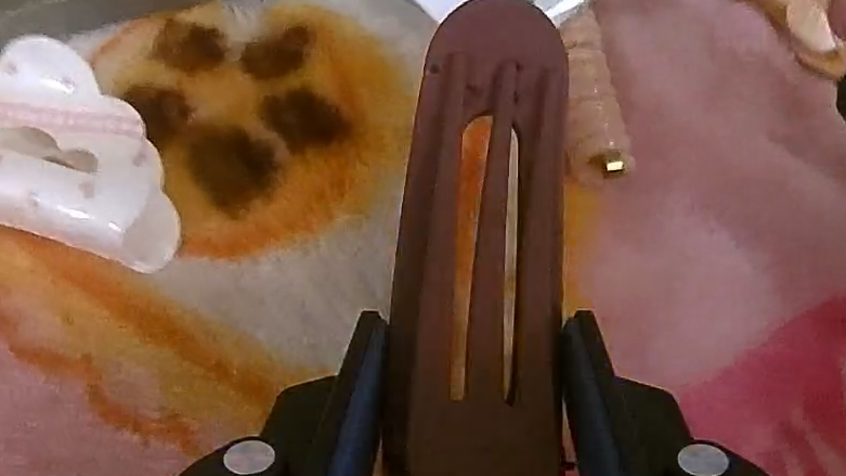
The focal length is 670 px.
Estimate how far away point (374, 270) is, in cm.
15.1
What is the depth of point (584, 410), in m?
0.094
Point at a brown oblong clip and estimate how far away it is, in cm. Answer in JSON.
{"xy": [476, 464], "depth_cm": 10.0}
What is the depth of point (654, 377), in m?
0.153
